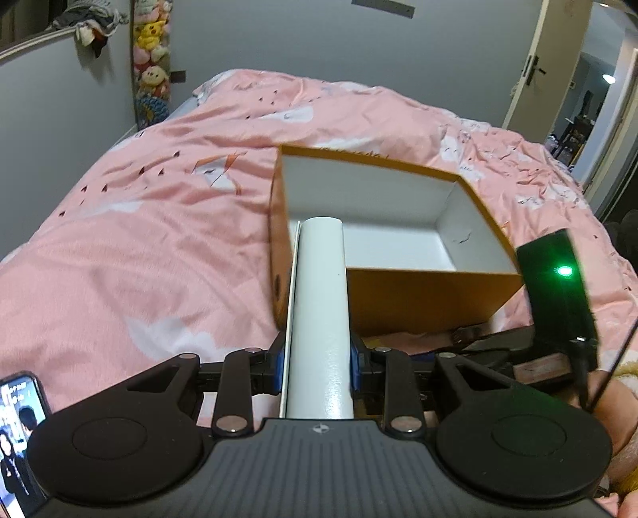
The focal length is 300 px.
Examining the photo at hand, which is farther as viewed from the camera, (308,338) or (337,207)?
(337,207)

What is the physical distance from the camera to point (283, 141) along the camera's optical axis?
549 millimetres

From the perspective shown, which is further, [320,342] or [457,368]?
[320,342]

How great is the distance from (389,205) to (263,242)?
0.695 feet

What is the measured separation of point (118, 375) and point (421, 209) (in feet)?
1.54

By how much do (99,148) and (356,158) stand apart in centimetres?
179.6

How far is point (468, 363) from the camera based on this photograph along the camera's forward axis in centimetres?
8.5

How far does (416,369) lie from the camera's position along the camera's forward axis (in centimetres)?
9.4

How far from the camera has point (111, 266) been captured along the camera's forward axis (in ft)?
0.65

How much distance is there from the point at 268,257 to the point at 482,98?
6.786 ft

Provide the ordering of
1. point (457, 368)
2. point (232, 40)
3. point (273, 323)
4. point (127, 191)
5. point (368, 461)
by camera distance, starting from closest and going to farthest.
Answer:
point (368, 461) < point (457, 368) < point (273, 323) < point (127, 191) < point (232, 40)

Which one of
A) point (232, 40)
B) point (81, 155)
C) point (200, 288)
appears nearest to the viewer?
point (200, 288)

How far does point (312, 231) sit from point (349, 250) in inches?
10.23

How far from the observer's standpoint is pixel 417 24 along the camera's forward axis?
4.397 feet

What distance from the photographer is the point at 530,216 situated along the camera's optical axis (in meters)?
0.52

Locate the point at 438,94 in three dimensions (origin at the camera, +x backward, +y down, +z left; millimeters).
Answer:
(-1656, -1151, -802)

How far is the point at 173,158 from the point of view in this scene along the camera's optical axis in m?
0.42

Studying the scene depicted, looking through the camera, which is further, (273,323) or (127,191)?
(127,191)

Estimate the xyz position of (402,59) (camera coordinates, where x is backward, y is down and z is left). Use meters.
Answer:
(-1.527, -1.327, -0.533)

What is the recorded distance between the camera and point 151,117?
63.30 inches

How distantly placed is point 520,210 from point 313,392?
647 mm

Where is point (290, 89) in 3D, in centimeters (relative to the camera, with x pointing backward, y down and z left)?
(-80.2, -54.2, 9.4)

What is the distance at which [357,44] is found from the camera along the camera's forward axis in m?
1.49
